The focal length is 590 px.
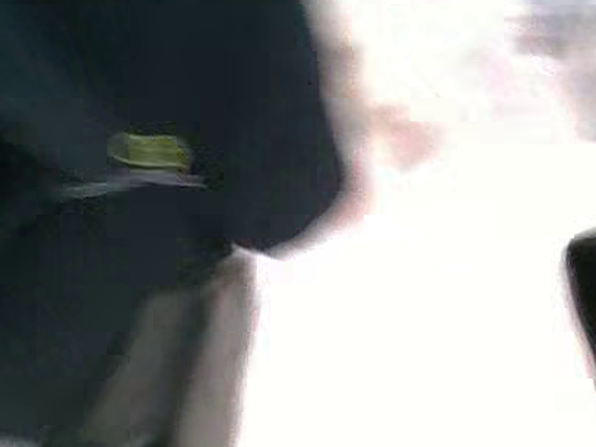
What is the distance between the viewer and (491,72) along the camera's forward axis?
100.3 centimetres

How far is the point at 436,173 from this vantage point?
0.916 meters

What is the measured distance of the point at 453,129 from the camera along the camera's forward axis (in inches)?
37.40

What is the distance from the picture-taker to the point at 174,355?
0.065 metres

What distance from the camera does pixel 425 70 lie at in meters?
0.993

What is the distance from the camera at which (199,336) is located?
67 mm

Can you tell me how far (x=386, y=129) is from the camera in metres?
0.941

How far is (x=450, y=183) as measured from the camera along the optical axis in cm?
90.9

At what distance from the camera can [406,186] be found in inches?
35.55
